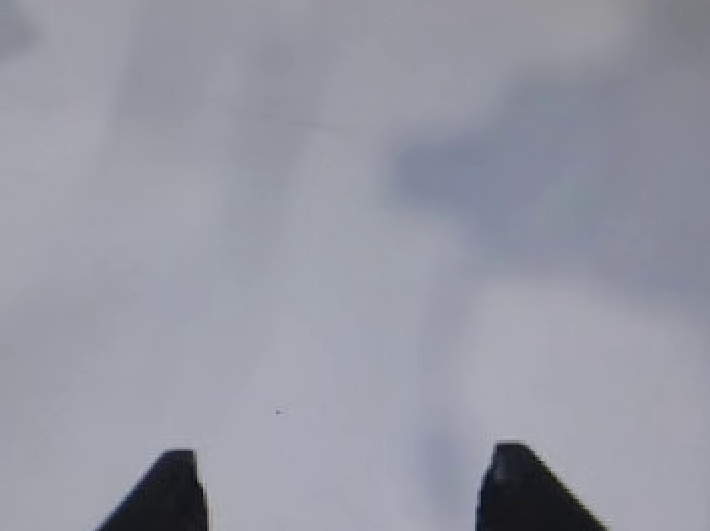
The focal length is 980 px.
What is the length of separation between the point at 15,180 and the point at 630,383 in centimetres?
22.9

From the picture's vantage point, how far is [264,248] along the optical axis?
0.339 m

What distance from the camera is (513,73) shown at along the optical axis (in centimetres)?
32.3

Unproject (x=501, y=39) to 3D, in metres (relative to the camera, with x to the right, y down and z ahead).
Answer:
(0.048, -0.074, 0.325)

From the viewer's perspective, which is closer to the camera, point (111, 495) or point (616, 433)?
point (616, 433)

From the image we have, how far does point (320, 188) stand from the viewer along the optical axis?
33.6cm

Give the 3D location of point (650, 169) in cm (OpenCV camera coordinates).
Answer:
(9.2, -3.0, 31.0)

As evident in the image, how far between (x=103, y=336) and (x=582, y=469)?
0.558ft

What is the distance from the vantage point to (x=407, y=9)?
0.333 meters

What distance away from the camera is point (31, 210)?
361 mm

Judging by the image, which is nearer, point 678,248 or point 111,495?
point 678,248

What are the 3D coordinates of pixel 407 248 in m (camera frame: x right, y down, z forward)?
(0.017, -0.006, 0.327)

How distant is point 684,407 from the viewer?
30.3 cm

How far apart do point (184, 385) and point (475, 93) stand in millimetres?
141

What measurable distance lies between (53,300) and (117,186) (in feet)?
0.157

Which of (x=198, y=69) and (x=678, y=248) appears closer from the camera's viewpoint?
(x=678, y=248)

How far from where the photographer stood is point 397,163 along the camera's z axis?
330 millimetres

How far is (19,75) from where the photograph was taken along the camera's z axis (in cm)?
36.7

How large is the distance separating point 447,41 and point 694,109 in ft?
0.268

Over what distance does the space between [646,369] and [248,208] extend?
0.142m

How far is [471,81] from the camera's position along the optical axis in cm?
32.6
